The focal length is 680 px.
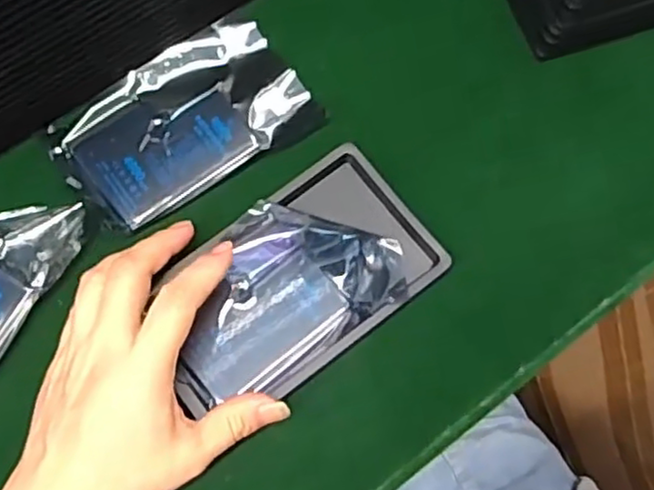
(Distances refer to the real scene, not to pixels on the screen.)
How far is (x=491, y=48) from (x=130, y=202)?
23.5 cm

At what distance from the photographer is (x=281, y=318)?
0.37 meters

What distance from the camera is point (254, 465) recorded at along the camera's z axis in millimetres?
349

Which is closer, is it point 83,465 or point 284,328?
point 83,465

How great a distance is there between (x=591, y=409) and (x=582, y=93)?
1.086 ft

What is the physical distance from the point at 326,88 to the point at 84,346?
207 millimetres

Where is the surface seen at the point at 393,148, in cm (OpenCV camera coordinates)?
(3.8, -5.5, 40.4)

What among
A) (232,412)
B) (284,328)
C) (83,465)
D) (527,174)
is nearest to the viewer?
(83,465)

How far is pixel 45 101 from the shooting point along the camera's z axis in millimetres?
385

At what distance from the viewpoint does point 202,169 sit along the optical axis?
0.39 m

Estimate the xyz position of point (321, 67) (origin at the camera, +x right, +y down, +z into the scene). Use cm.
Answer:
(-0.4, -10.6, 42.2)

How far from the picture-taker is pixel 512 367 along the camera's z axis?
370 millimetres

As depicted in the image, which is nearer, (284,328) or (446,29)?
(284,328)

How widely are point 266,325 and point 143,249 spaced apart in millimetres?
77

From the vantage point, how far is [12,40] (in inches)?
13.43

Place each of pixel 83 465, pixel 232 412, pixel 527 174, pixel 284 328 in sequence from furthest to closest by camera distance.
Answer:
1. pixel 527 174
2. pixel 284 328
3. pixel 232 412
4. pixel 83 465

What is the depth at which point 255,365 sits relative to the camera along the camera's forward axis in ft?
1.17

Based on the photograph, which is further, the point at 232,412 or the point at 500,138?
the point at 500,138

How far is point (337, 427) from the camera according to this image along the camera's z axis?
1.187 ft

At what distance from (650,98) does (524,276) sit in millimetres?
145

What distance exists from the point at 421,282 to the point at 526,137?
0.374ft

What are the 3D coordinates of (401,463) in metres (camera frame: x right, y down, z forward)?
(0.039, 0.114, 0.352)

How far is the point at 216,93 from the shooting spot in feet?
1.34
